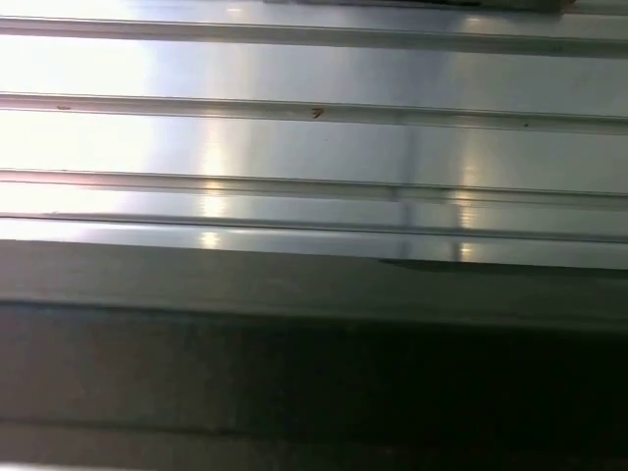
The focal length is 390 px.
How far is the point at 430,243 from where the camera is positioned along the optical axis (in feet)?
0.692

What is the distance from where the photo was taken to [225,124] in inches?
8.08

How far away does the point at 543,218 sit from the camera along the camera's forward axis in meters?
0.209

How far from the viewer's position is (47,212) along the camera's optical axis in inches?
8.29

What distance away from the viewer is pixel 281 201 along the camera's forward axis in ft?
0.693

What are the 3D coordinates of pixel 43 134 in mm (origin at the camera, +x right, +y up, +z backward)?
(-141, 56, -201)

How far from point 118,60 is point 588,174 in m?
0.254

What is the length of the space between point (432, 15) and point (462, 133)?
6.4 centimetres

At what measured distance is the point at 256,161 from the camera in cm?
20.7

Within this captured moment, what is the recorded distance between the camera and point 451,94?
0.670 feet

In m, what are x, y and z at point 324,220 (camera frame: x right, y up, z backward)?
(0.006, 0.011, -0.211)

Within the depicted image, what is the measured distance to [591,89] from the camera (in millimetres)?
204

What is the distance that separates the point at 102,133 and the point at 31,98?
3.9 cm

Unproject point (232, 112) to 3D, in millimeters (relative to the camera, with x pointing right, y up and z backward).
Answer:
(-42, 68, -203)

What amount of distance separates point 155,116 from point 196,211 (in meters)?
0.053

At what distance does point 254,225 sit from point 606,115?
0.197 meters

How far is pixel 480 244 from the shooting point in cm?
21.0

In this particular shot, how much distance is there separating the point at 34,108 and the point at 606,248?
0.310m
